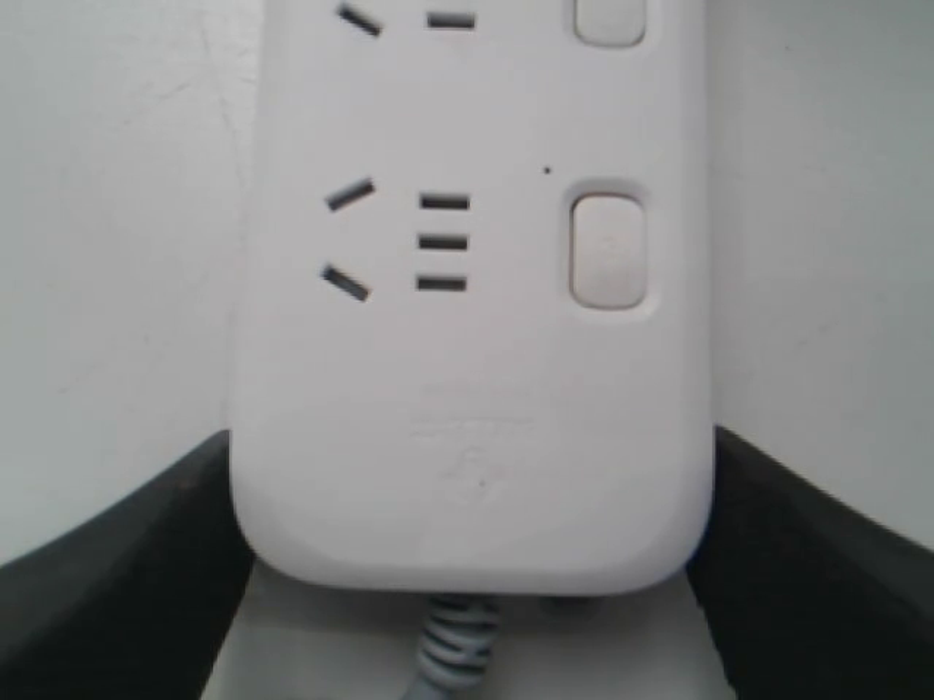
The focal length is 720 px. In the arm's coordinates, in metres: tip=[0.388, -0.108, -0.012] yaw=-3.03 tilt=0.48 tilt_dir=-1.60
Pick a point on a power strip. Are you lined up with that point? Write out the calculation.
Power strip: at (467, 379)
Spot straight below the gripper: (474, 508)
Offset right in the image ≈ -0.003 m
Offset up in the image ≈ 0.021 m
Image right, in the arm's axes = (cos(yaw), sin(yaw)) = (cos(-3.03), sin(-3.03)) = (-0.994, -0.111)
Image up, in the arm's axes = (-sin(yaw), cos(yaw)) = (0.111, -0.994)
Move = offset right × image right + offset up × image up = -0.003 × (-0.994, -0.111) + 0.021 × (0.111, -0.994) = (0.005, -0.021) m
Target = tip + move = (0.388, -0.108) + (0.005, -0.021) = (0.393, -0.129) m
Distance to move = √(0.005² + (-0.021)²) = 0.022 m
Lined up (within 0.02 m)? 0.022 ≥ 0.02, so no
